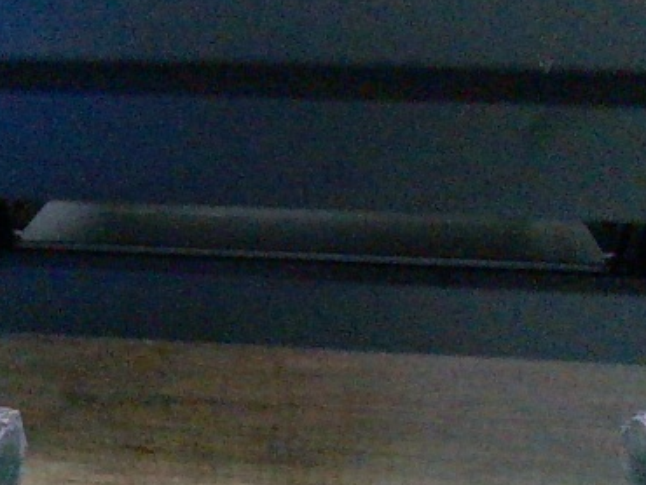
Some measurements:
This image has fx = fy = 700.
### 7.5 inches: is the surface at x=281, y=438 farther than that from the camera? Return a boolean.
True

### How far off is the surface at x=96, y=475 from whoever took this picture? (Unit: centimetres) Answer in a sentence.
The estimated depth of the surface at x=96, y=475 from the camera is 26.7 centimetres.

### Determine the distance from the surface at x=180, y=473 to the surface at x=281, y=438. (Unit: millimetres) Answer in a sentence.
The distance of the surface at x=180, y=473 from the surface at x=281, y=438 is about 45 millimetres.

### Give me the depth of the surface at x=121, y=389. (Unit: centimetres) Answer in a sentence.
The surface at x=121, y=389 is at a depth of 24.9 centimetres.

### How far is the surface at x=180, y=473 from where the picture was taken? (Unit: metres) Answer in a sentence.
Along the camera's viewing axis, the surface at x=180, y=473 is 0.266 metres out.

